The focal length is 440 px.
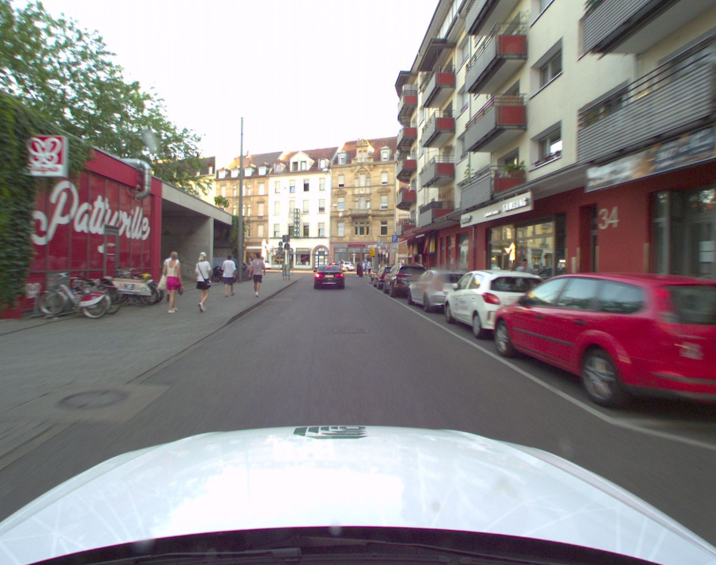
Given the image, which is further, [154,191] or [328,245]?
[328,245]

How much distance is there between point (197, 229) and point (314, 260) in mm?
44710

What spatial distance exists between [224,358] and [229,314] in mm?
5904

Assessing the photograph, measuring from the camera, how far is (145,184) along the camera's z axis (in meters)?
16.8

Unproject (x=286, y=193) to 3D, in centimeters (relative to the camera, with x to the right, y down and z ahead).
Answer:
(-1234, -1504, 7346)

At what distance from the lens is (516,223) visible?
62.6 ft

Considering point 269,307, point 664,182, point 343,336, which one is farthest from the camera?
point 269,307

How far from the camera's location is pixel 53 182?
1141 centimetres

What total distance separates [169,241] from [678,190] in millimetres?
25895

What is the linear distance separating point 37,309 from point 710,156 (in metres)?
14.5

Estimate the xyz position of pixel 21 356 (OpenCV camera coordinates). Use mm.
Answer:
(-5582, 1203, 6927)

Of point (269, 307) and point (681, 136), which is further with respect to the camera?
point (269, 307)

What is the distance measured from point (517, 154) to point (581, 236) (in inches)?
262

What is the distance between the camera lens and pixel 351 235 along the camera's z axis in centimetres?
6980

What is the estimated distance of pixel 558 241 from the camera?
16.8 m

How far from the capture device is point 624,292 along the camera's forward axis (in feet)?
16.6

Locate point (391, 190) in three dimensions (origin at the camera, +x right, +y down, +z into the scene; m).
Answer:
(4.86, -13.93, 67.33)

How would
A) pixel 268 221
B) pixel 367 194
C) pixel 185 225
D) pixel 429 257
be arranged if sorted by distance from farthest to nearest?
1. pixel 268 221
2. pixel 367 194
3. pixel 429 257
4. pixel 185 225

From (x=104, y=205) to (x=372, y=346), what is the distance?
11.5 metres

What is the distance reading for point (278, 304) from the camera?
16.9m

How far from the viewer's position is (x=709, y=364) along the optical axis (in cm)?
445

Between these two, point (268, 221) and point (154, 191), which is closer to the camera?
point (154, 191)

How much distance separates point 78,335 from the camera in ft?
28.7
